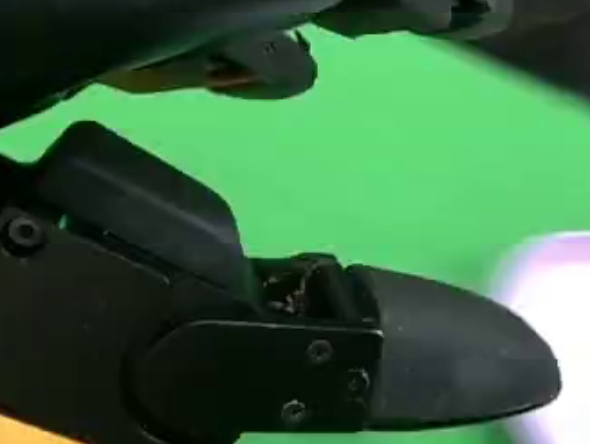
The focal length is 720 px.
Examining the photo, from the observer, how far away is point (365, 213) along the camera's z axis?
0.34m

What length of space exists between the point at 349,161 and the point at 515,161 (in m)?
0.11

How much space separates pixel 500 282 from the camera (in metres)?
0.32

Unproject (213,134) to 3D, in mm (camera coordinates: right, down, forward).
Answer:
(-39, -43, 351)

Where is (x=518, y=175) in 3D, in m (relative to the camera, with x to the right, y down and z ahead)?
(0.129, -0.027, 0.400)

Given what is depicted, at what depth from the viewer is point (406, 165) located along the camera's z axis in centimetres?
37.8

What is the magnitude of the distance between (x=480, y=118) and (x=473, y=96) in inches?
1.00

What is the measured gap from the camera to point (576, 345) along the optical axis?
296 millimetres

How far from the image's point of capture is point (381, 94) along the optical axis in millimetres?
427

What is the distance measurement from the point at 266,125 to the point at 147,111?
5.9 centimetres

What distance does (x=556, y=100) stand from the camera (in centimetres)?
49.5

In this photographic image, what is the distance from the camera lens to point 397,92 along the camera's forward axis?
436mm

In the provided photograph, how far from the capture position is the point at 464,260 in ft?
1.08

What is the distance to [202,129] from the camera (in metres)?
0.35

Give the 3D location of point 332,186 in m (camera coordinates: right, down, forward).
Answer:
(0.019, -0.017, 0.345)

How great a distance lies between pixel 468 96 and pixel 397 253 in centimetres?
18.1
